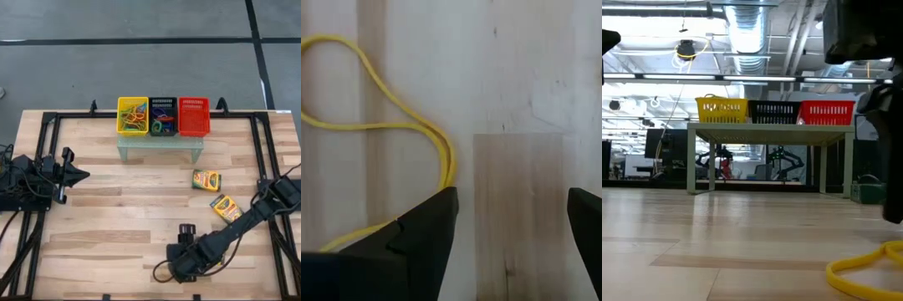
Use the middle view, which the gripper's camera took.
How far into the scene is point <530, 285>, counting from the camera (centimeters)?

11.2 cm

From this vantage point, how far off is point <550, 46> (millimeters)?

105 mm

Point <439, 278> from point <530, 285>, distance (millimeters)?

49 mm

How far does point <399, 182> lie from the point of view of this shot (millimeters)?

111 mm

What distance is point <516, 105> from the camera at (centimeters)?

10.7 cm

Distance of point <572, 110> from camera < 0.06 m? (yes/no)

no

